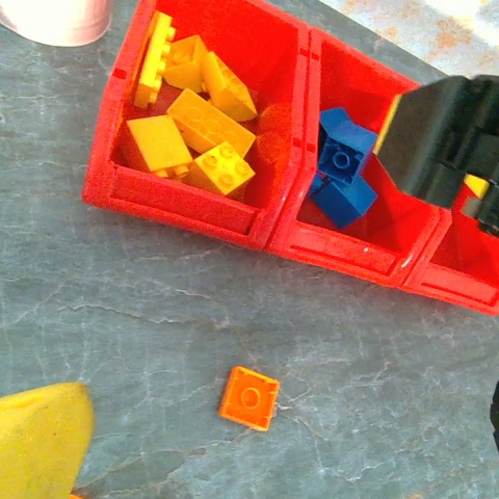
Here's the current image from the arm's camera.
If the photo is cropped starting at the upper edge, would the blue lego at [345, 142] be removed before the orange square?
yes

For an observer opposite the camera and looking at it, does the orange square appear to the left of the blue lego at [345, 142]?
no

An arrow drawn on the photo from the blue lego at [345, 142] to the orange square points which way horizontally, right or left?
left

